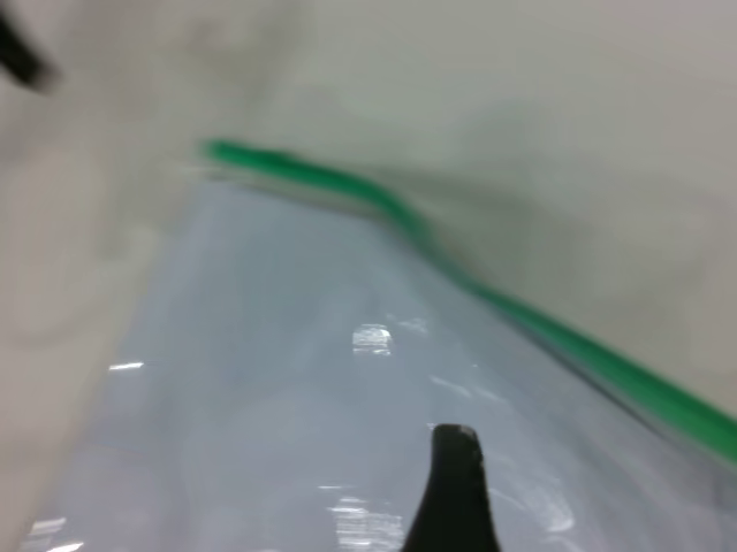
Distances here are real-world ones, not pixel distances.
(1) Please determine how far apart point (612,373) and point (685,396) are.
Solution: 25 mm
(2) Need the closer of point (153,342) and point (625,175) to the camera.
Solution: point (625,175)
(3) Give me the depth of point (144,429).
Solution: 341 mm
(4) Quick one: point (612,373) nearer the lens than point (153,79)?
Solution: yes
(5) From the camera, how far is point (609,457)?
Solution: 247 mm
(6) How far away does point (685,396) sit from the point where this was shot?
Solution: 241 mm
